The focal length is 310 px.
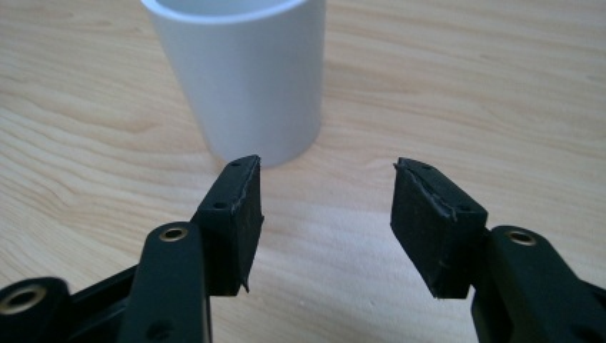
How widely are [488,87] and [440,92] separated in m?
0.036

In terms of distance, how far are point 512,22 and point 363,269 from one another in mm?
272

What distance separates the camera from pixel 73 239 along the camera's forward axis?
6.68 inches

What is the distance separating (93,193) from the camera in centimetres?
18.7

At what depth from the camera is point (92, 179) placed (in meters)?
0.193

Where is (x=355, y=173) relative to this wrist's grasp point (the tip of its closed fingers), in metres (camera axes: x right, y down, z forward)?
(0.023, -0.005, 0.075)

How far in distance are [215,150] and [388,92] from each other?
5.16 inches

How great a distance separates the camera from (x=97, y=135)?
215 millimetres

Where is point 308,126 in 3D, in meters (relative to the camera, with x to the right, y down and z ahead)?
(0.003, -0.027, 0.185)

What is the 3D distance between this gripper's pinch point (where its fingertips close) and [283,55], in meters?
0.064

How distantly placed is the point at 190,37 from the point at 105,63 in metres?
0.191

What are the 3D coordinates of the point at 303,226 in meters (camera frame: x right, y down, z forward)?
(0.001, 0.030, 0.169)

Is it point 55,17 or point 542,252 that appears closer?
point 542,252

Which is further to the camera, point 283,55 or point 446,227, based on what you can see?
point 283,55

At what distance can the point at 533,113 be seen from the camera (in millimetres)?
211

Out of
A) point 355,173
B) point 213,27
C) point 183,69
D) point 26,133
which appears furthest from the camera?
point 26,133

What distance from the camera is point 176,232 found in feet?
0.234

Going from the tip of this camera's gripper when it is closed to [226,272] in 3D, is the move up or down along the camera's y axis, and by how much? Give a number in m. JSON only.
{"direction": "down", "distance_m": 0.018}

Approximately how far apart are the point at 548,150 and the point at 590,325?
18.5 cm

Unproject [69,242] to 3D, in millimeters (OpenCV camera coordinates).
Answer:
(-128, 39, 169)

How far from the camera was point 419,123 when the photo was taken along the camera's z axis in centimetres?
21.0

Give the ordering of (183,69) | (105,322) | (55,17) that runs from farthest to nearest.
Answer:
(55,17)
(183,69)
(105,322)

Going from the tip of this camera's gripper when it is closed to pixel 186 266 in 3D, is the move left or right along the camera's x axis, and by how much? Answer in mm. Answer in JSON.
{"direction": "left", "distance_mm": 31}

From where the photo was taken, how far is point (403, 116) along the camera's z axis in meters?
0.214

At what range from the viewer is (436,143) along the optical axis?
0.199 meters

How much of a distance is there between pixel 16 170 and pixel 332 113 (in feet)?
0.690

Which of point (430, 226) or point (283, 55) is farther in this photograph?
point (283, 55)
